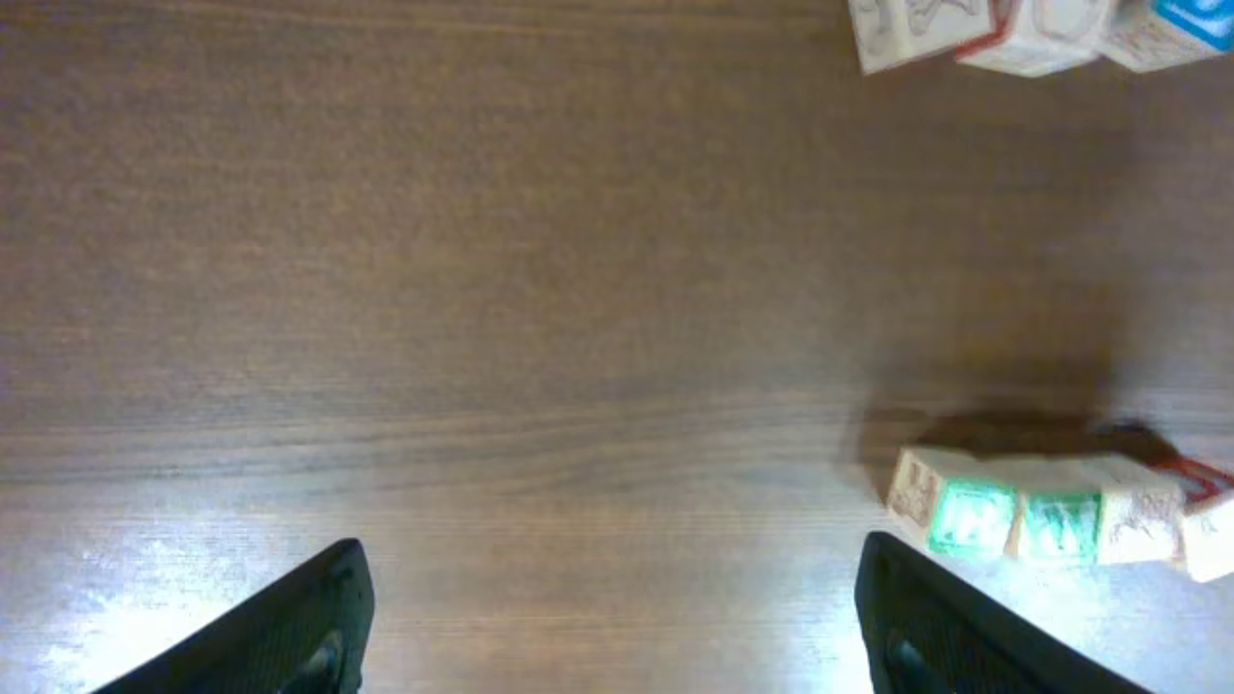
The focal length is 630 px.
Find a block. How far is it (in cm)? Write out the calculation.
Location: (907, 29)
Edges: (857, 36), (982, 36)
Apparent size = 982 - 857 = 125 px
Real size: about 3.8 cm
Distance = focal length * real size / apparent size = 630 * 3.8 / 125 = 19.2 cm
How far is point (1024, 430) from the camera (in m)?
0.256
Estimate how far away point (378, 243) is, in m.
0.226
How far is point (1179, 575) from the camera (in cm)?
27.6
